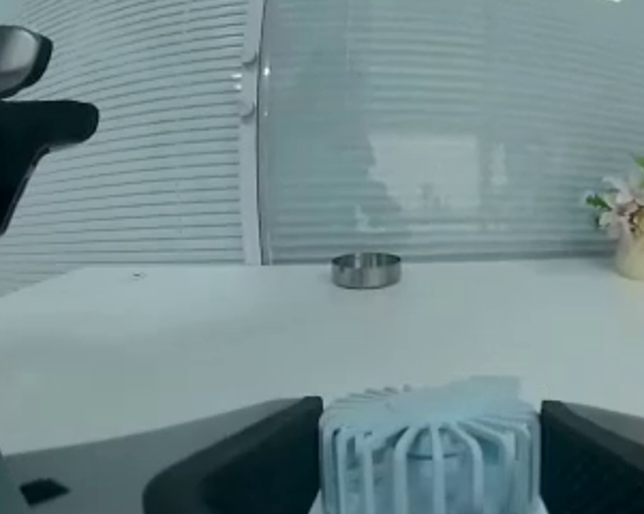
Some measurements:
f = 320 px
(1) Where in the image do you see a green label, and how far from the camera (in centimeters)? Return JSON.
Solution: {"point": null, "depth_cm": null}
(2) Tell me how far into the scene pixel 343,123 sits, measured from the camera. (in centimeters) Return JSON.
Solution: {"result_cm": 55}
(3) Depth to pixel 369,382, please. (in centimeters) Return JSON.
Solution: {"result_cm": 22}
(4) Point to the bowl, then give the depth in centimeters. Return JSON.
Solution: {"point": [366, 270], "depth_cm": 42}
